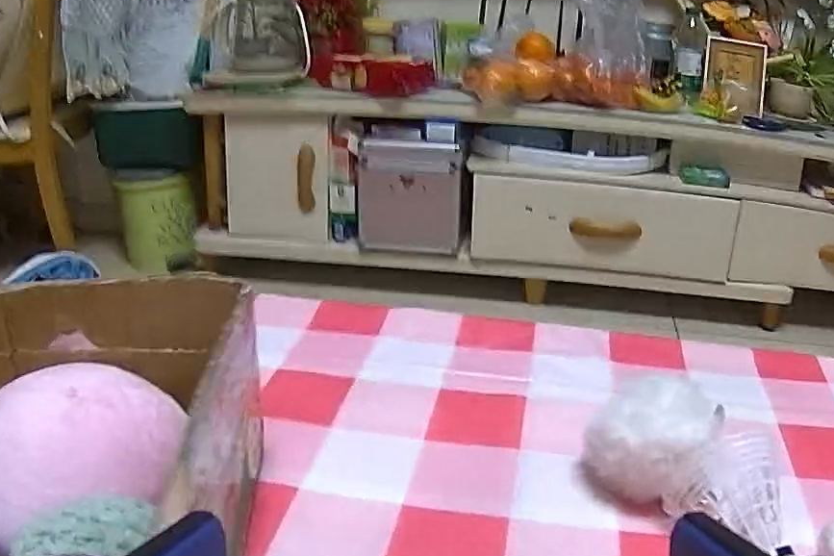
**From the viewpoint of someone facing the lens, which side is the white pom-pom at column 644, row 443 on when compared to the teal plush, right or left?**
Left

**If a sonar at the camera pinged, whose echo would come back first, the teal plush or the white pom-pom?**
The teal plush

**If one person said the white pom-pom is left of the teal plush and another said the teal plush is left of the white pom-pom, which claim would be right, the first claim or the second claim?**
The second claim

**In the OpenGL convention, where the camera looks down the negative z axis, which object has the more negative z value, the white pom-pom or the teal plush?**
The white pom-pom

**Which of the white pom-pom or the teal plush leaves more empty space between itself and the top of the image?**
The teal plush

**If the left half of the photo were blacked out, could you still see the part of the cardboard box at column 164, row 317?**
No

